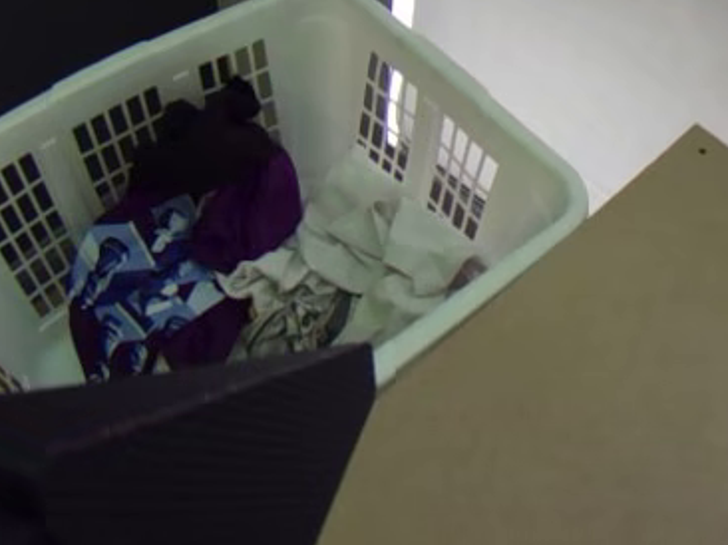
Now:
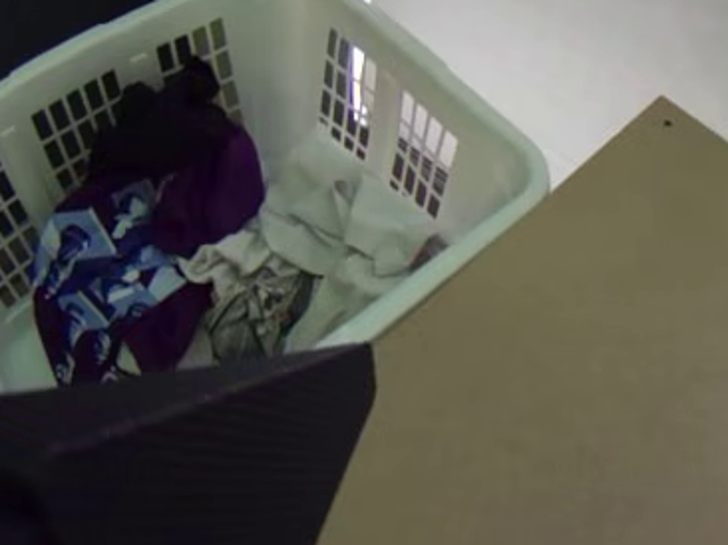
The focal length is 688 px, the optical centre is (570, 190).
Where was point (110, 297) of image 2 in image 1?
[148, 309]
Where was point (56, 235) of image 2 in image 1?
[95, 247]
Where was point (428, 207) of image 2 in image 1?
[466, 230]
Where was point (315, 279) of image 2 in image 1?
[353, 297]
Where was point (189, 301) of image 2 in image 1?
[228, 316]
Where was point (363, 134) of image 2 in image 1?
[401, 157]
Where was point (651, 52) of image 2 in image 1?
[686, 81]
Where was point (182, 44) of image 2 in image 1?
[223, 64]
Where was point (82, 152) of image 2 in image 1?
[122, 166]
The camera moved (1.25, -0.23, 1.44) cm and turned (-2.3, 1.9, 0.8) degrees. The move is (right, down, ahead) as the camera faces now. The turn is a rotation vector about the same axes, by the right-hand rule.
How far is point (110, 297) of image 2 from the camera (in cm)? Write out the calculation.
Same point in image 1: (148, 309)
Lens distortion: too large to triangulate
Depth ~ 51.7 cm
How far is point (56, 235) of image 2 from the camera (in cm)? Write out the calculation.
Same point in image 1: (95, 247)
Lens distortion: too large to triangulate
Depth ~ 50.3 cm
